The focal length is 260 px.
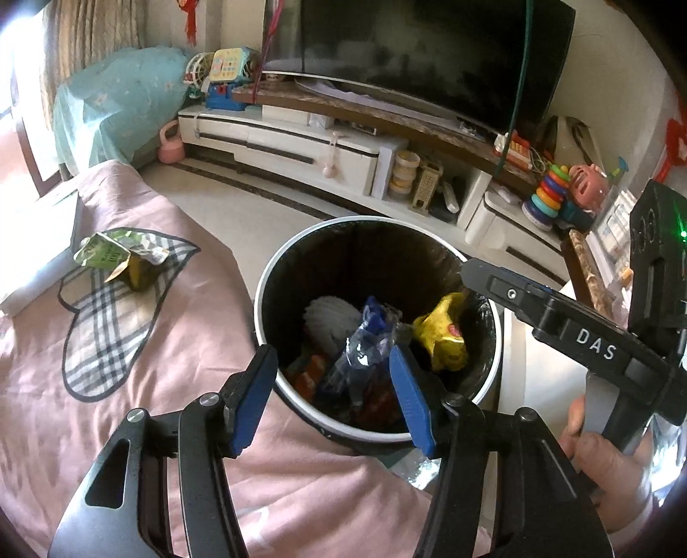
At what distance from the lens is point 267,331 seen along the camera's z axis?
0.183 m

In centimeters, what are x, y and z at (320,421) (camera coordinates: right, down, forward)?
(-0.5, 8.1, 14.0)

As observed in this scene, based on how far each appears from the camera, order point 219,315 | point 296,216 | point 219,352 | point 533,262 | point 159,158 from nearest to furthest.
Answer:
point 219,352 → point 219,315 → point 533,262 → point 296,216 → point 159,158

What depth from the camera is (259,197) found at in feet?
3.574

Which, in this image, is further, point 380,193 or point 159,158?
point 159,158

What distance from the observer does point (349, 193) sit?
3.247 feet

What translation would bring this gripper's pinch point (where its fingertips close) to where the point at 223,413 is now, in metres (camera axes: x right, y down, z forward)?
(-0.032, 0.005, -0.061)

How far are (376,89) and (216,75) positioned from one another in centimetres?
80.7

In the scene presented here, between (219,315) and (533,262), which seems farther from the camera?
(533,262)

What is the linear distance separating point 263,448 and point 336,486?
52mm

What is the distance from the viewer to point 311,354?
24.8 cm

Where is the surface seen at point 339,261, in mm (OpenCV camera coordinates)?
(10, -22, 269)

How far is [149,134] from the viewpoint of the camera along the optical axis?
1023 millimetres

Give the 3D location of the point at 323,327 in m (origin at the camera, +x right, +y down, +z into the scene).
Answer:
(-0.006, 0.042, 0.247)

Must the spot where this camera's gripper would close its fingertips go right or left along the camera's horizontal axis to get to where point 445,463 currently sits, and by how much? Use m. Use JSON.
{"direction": "right", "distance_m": 0.031}

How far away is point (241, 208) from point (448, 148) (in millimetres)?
830

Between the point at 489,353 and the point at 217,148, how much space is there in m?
1.386

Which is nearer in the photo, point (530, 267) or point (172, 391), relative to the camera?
point (172, 391)

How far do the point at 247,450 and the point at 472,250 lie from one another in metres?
0.980

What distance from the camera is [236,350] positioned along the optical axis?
176 millimetres

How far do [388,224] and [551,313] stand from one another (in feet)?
0.621

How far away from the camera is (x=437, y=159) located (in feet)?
3.028

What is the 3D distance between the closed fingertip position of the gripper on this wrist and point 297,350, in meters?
0.128

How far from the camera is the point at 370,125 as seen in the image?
77.9 centimetres

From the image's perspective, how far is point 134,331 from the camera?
0.176m

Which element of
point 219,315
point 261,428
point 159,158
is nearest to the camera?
point 261,428

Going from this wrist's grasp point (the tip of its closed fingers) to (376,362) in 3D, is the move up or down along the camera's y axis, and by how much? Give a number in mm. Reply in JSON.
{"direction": "down", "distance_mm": 30}
